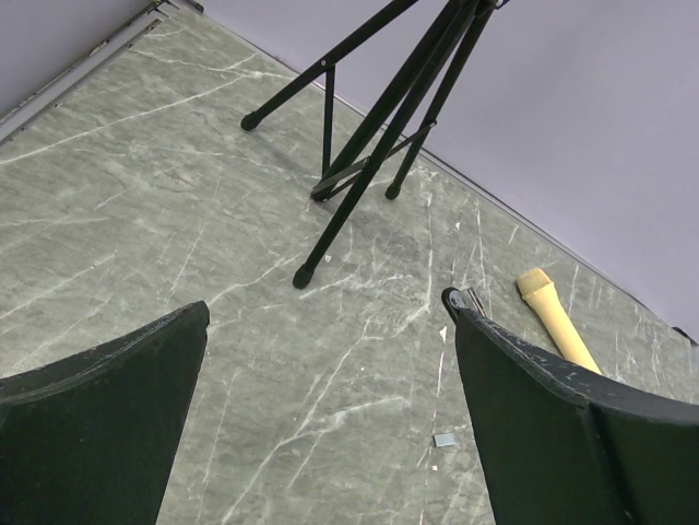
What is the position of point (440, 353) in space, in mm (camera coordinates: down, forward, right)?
(109, 527, 114)

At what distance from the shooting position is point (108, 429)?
3.47 inches

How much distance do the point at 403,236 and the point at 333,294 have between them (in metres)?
0.156

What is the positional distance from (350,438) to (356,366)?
73mm

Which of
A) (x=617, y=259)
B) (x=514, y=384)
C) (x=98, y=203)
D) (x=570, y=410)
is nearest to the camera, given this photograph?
(x=570, y=410)

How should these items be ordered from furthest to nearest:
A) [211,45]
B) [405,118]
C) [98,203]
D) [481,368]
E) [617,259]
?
[617,259] > [211,45] > [98,203] > [405,118] > [481,368]

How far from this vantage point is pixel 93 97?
0.455 metres

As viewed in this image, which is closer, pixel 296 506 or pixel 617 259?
pixel 296 506

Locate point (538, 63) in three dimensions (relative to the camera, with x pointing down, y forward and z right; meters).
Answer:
(-0.276, 0.582, 0.262)

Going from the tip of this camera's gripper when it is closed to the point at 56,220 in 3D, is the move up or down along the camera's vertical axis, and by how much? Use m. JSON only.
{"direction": "up", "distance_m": 0.058}

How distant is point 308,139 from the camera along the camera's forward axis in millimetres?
589

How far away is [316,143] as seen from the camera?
1.940ft

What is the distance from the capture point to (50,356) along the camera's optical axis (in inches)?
13.07

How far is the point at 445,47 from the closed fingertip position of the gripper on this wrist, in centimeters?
26.8

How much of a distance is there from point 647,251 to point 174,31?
2.768ft

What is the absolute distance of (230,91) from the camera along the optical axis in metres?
0.560

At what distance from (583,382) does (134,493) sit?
0.103 meters

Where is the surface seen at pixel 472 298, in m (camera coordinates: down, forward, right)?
(0.046, 0.602, 0.175)

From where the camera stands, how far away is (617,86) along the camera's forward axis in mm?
576

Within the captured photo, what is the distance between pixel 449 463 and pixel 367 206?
331mm

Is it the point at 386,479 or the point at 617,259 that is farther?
the point at 617,259

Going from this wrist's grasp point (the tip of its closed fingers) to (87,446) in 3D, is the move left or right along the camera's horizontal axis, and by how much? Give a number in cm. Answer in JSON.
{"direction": "left", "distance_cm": 4.4}

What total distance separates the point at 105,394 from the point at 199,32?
624 millimetres

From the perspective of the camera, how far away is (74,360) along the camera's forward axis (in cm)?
9.3

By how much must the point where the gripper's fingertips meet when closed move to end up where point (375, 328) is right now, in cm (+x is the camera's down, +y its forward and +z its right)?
(5.6, 34.7, 3.7)

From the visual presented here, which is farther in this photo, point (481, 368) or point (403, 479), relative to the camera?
point (403, 479)

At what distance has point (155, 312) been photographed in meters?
0.386
